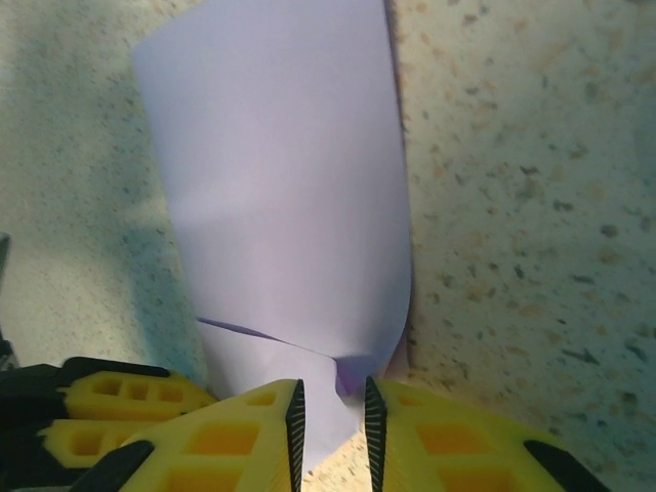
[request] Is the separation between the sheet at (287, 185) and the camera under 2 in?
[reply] No.
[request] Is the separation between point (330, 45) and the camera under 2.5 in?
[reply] No.
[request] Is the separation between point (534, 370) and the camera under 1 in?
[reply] No.
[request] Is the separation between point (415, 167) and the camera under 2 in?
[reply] No.
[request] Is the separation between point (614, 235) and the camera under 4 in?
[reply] Yes.
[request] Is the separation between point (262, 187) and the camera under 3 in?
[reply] No.
